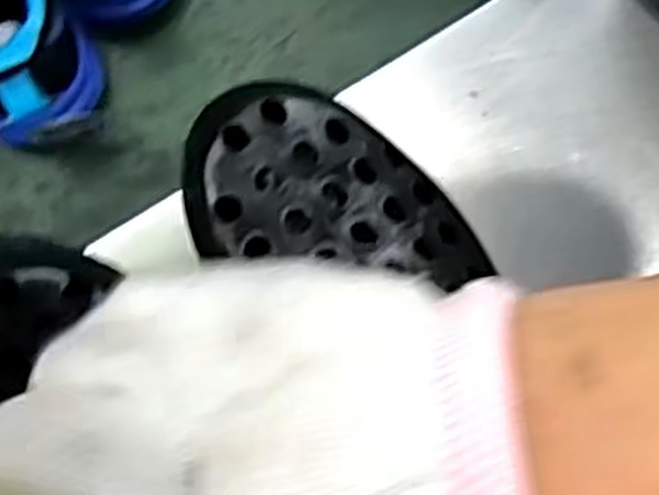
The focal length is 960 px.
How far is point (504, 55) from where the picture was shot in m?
0.577

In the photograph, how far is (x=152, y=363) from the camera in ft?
0.597

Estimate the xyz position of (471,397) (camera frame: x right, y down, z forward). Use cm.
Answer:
(2.3, 2.4, 16.4)

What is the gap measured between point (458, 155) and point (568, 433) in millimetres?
405

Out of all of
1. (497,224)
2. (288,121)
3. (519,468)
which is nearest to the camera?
(519,468)

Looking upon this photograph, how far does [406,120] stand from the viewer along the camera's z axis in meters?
0.558

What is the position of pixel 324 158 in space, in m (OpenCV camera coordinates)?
(-0.002, -0.030, 0.315)

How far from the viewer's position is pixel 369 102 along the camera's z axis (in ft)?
1.821

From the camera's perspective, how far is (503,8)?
1.908 feet

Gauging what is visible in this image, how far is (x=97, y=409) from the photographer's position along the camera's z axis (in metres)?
0.179

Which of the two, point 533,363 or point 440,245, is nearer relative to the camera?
point 533,363

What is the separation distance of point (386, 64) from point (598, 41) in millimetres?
131

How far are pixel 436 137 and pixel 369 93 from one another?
0.155ft

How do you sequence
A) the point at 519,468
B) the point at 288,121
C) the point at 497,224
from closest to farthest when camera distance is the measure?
the point at 519,468
the point at 288,121
the point at 497,224

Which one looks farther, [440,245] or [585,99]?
[585,99]

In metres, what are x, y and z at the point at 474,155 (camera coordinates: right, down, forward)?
(0.085, -0.055, 0.562)

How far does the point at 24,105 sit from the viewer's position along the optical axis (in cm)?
47.0

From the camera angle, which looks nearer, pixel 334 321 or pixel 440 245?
pixel 334 321

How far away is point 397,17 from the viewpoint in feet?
1.923

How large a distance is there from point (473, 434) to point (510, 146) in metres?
0.425

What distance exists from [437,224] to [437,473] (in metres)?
0.176

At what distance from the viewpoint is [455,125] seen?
1.852ft

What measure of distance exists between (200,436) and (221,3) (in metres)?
0.459
